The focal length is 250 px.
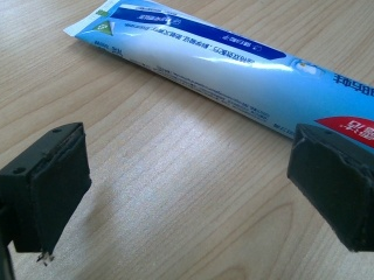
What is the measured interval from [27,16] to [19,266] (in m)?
0.157

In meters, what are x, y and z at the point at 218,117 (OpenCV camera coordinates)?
(0.018, -0.013, 0.147)

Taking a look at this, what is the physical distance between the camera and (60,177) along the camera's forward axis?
75 mm

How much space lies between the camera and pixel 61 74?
14.8 cm

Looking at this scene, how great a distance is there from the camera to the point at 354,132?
0.114m

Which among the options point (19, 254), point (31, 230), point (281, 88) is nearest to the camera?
point (31, 230)

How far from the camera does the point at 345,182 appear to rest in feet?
0.241

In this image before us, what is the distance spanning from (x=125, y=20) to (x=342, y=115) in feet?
0.415

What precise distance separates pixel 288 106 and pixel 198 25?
0.065 meters

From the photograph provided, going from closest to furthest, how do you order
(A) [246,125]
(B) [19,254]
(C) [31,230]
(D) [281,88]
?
(C) [31,230] < (B) [19,254] < (D) [281,88] < (A) [246,125]

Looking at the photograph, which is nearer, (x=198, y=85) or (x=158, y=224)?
(x=158, y=224)

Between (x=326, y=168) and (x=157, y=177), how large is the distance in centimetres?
7.4

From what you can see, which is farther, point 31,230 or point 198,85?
point 198,85

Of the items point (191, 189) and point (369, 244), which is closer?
point (369, 244)

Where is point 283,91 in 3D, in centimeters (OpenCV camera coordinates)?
(4.5, -2.3, 12.0)

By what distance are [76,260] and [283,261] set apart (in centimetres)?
9.1

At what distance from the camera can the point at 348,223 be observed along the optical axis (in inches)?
2.88

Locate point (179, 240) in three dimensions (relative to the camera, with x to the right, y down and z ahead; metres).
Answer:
(-0.003, 0.046, 0.114)

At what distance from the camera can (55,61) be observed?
152mm

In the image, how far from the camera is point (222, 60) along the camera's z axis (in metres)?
0.127

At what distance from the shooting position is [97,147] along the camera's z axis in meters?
0.129

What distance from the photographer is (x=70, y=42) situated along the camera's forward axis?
16.0 cm

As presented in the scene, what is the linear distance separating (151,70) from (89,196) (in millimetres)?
78
